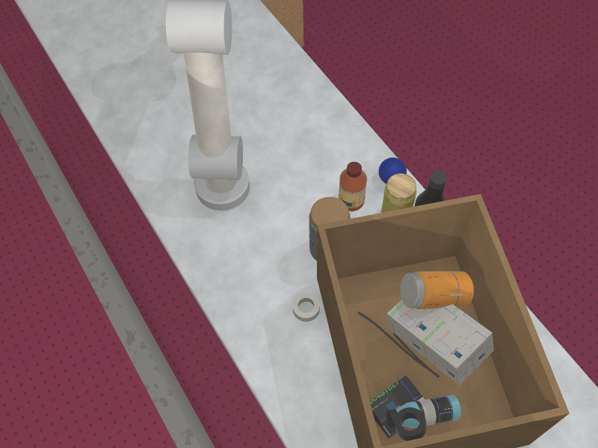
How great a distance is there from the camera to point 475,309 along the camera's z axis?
4.365 ft

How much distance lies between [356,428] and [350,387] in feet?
0.273

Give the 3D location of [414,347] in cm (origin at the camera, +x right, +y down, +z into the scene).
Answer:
(20.6, 22.1, 121.2)

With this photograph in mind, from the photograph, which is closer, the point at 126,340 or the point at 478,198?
the point at 126,340

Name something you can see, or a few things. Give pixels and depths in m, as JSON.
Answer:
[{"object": "jar", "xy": [399, 193], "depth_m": 1.335}]

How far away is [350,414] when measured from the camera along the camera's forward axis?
1239 millimetres

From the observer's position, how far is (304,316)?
1.321 m

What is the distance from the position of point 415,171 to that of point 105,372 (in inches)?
47.68

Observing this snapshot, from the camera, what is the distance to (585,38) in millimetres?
2645

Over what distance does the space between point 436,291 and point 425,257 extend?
8.71 inches

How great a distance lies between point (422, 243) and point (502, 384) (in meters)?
0.299

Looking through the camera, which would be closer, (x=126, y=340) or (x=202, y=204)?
(x=126, y=340)

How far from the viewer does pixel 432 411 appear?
1174 millimetres

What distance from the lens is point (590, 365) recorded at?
78.62 inches

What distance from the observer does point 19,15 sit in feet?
9.093

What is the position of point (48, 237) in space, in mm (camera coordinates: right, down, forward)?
(-831, 46, 2249)

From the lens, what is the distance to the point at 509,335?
117.6 centimetres

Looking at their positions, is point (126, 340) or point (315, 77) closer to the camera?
point (126, 340)
